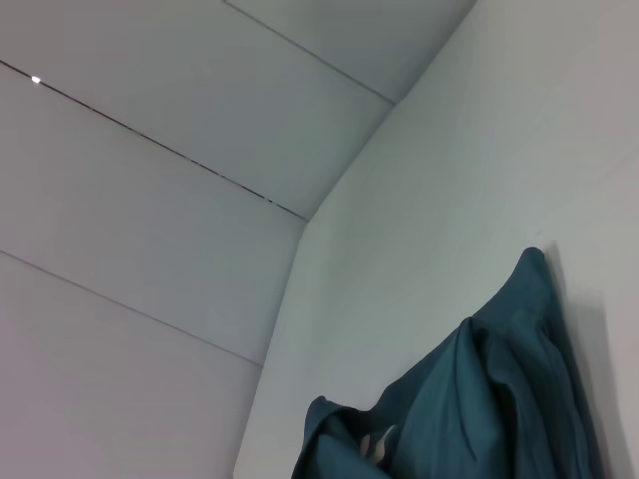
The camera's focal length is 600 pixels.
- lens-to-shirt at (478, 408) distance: 13.5 inches.
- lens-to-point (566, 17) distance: 23.8 inches.
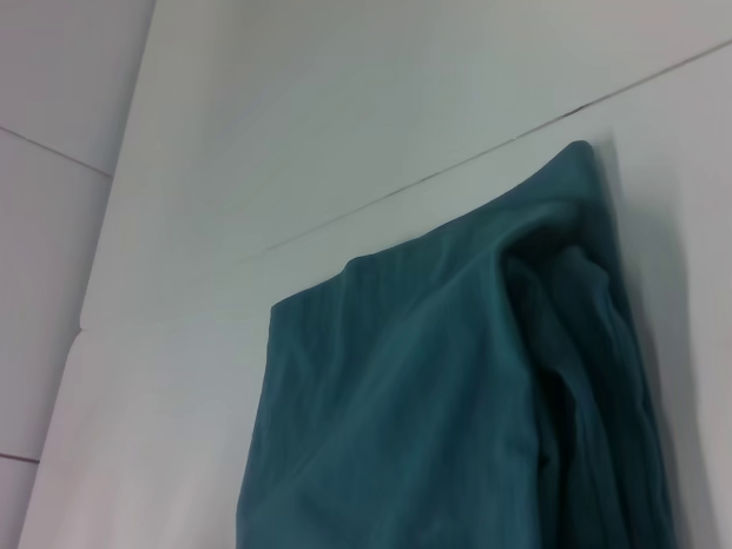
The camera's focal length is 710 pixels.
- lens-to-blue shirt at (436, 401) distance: 13.5 inches.
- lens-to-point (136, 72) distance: 40.6 inches.
